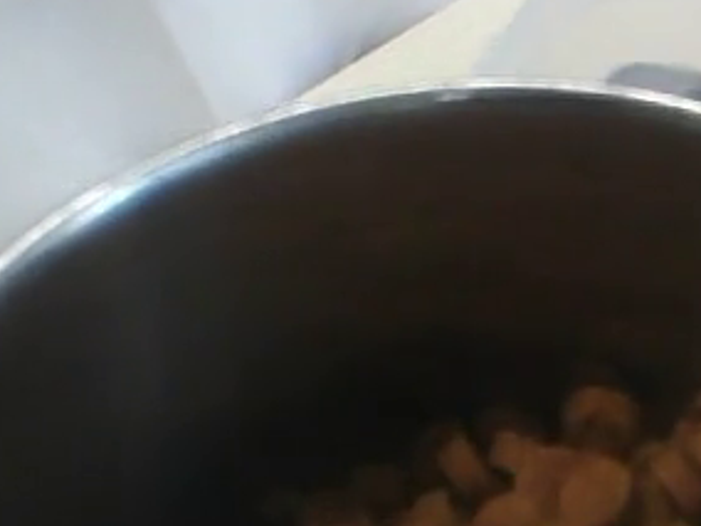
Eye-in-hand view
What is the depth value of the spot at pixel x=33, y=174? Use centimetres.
54.2

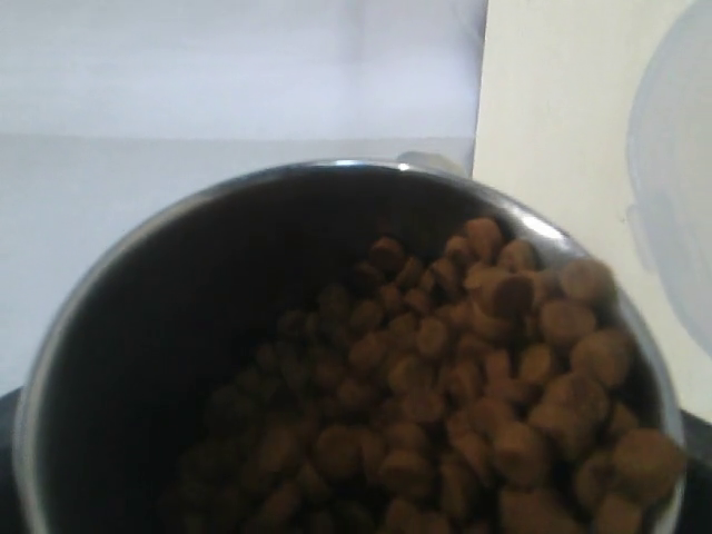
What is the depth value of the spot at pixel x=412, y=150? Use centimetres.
41.8

